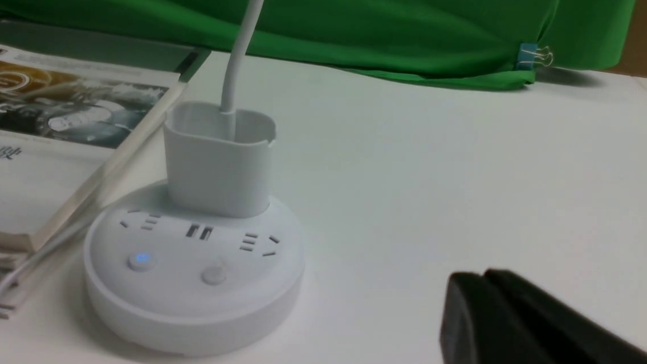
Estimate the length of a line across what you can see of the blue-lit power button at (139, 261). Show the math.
Physical size ≈ 1.5 cm
Edges: (128, 261), (156, 261)
Size in the image = 156 - 128 = 28 px
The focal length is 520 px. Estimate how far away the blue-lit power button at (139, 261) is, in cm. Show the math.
Depth = focal length * physical size / size in the image = 520 * 1.5 / 28 = 27.9 cm
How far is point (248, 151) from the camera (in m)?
0.307
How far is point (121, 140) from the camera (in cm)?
38.7
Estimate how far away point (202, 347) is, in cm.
27.8
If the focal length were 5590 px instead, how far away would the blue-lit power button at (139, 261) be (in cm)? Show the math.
Depth = focal length * physical size / size in the image = 5590 * 1.5 / 28 = 299.5 cm
